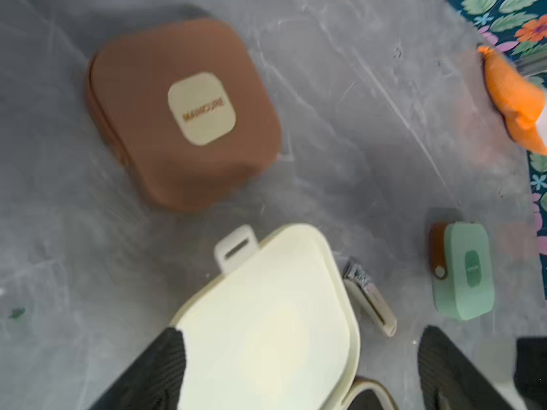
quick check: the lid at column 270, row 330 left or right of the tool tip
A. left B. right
A.
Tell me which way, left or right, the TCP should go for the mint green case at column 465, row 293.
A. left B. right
B.
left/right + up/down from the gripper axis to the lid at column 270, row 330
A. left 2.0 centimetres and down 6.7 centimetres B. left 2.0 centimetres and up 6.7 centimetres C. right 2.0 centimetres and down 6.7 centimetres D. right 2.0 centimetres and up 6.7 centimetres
A.
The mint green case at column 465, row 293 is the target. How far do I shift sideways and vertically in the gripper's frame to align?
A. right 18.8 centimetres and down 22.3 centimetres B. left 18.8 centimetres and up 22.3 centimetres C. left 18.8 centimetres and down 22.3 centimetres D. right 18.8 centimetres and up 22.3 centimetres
A.
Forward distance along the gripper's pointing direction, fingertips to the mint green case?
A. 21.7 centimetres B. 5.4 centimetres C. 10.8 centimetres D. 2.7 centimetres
A.
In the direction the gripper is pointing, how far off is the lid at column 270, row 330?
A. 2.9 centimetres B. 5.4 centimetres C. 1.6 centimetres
B.
